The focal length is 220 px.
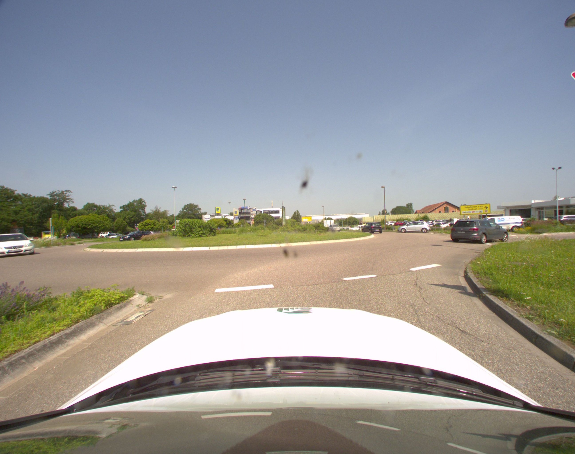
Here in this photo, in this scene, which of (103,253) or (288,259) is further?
(103,253)

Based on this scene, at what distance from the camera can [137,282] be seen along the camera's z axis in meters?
5.99

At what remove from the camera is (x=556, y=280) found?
4.47 metres

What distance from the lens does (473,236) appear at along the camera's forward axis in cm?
1331

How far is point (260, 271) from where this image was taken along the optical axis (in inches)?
269

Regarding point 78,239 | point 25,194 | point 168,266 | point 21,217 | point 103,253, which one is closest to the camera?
point 168,266

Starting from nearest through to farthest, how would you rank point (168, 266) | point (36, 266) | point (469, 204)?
1. point (168, 266)
2. point (36, 266)
3. point (469, 204)

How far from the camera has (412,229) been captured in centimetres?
3004

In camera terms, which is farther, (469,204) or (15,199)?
(15,199)

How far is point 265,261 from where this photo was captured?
8.33 metres

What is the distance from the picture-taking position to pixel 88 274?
7230mm

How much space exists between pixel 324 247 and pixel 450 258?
5.64 m

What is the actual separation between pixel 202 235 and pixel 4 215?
78.0 meters

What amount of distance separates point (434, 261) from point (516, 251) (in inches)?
160

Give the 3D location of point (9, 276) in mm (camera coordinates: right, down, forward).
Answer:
(-9717, 1726, 7406)

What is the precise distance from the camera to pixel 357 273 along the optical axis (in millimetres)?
6331

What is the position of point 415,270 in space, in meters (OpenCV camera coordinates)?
(3.77, 1.33, 6.55)

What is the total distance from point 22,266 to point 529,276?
17856 millimetres

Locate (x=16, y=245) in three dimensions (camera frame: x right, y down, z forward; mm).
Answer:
(-18678, 1288, 14596)

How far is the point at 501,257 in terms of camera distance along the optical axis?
7.52 m

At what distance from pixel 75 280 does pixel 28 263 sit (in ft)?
23.5

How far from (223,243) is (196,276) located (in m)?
7.38
